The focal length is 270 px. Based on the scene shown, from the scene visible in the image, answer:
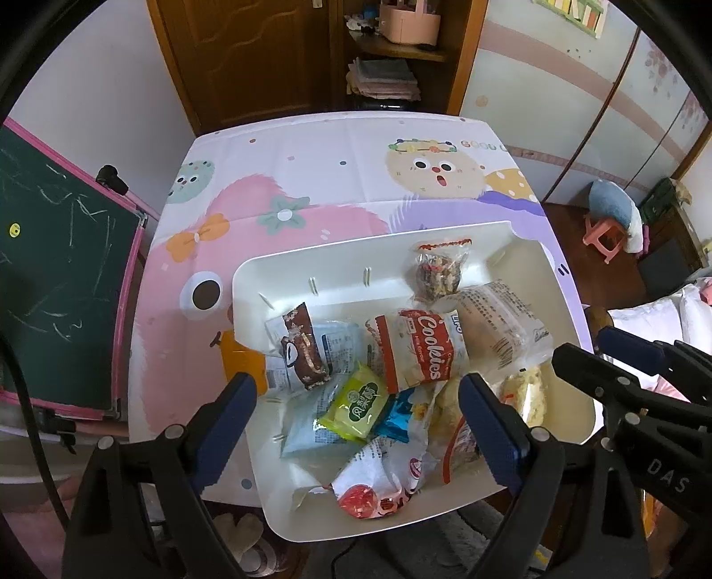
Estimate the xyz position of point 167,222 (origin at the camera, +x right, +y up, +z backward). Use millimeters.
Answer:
(-311, 132, -364)

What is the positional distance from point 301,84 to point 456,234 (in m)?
1.464

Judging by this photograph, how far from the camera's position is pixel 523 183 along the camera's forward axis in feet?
1.319

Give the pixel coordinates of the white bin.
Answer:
(574, 338)

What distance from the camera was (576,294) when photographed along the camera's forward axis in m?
0.319

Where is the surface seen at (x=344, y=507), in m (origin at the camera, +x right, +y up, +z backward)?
(-0.007, -0.157, -0.166)

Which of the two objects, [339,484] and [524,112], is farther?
[524,112]

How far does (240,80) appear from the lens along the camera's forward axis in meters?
1.014

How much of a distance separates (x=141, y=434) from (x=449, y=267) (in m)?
0.435

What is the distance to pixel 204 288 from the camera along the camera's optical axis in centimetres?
32.0

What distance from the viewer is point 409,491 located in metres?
0.166

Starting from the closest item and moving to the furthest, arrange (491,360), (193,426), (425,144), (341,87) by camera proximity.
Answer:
1. (193,426)
2. (491,360)
3. (425,144)
4. (341,87)

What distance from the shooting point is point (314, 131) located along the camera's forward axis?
44.0 centimetres

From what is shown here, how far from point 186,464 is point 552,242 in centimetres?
49.7

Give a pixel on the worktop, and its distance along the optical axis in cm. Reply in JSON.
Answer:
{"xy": [311, 156], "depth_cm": 41.0}

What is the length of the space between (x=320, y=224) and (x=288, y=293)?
114 mm

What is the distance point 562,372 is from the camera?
109mm

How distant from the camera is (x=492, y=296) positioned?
25.2 centimetres

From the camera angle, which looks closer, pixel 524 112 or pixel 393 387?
pixel 393 387
